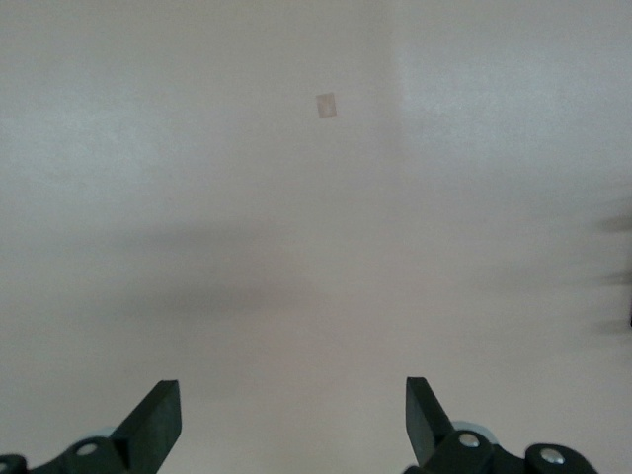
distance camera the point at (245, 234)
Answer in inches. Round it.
21 in.
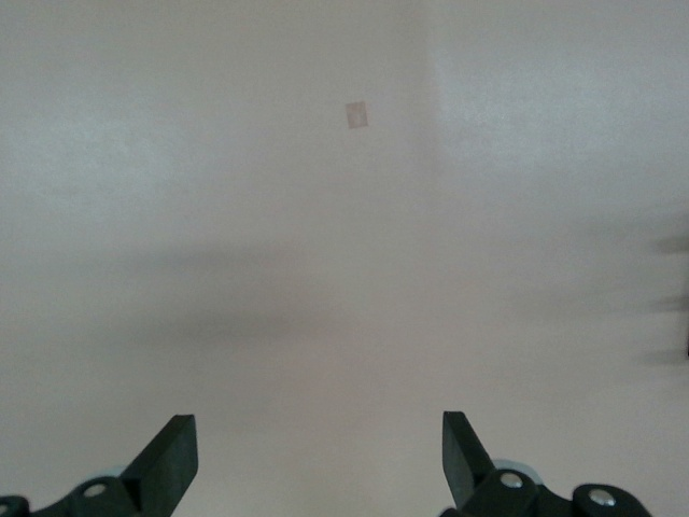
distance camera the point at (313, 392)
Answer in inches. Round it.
23 in.
